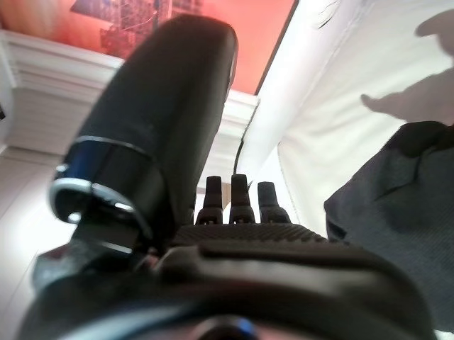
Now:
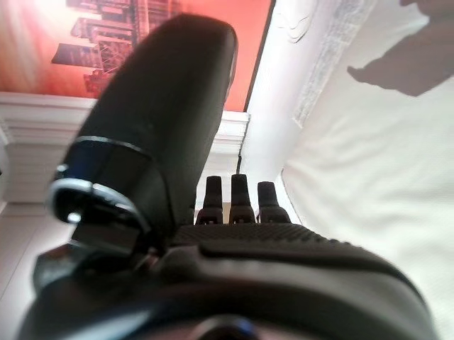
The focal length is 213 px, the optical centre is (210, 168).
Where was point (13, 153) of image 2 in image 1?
[19, 97]
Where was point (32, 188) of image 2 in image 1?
[35, 135]
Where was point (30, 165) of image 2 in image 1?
[35, 112]
